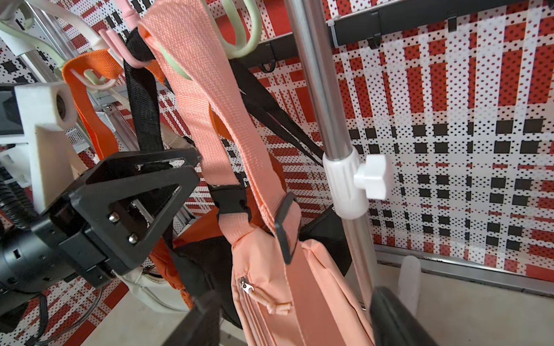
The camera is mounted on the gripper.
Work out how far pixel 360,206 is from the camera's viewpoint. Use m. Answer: approx. 0.20 m
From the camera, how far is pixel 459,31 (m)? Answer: approx. 0.30 m
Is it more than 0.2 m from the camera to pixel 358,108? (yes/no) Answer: yes
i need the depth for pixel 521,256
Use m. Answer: approx. 0.46 m
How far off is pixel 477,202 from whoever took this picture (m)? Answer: approx. 0.44 m
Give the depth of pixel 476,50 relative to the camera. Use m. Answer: approx. 0.31 m
